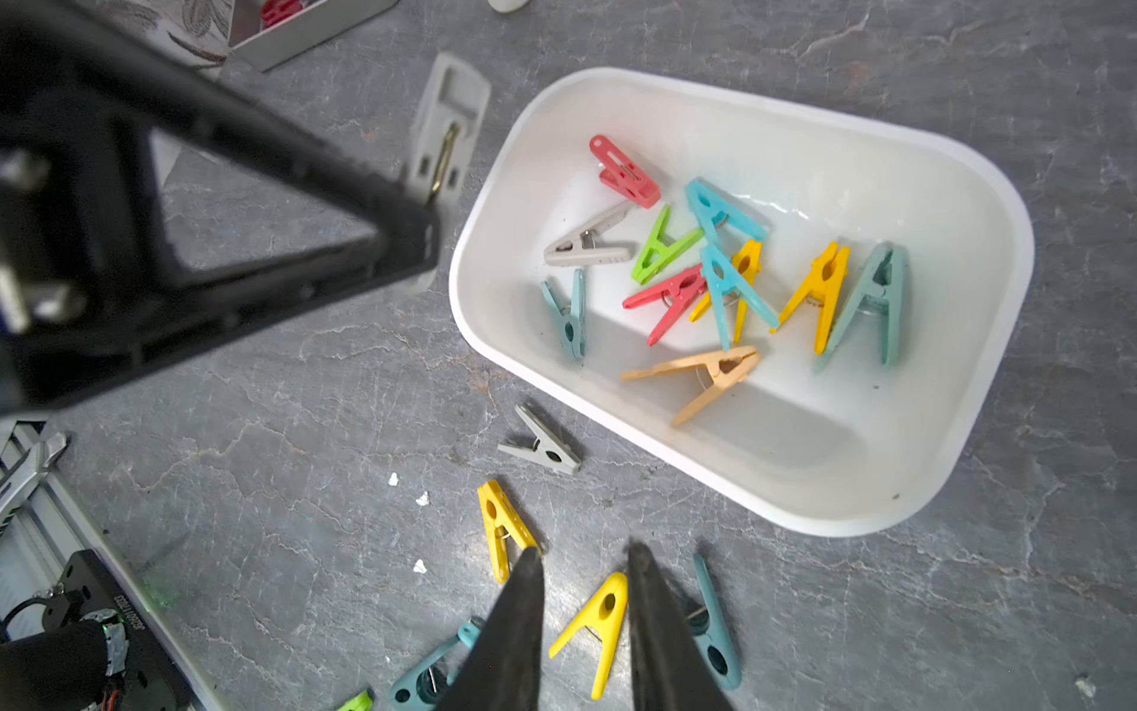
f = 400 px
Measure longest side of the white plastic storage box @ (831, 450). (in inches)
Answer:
It measures roughly 9.5 inches.
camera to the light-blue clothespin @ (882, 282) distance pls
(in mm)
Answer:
Estimated at 212 millimeters.
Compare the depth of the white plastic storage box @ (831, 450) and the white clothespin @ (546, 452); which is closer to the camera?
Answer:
It looks like the white plastic storage box is nearer.
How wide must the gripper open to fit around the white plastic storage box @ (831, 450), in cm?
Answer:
I'd put it at 16.3 centimeters.
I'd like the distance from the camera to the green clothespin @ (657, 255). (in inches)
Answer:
Roughly 10.1 inches.
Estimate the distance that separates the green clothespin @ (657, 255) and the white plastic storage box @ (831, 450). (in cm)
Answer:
Looks like 14.0 centimeters.
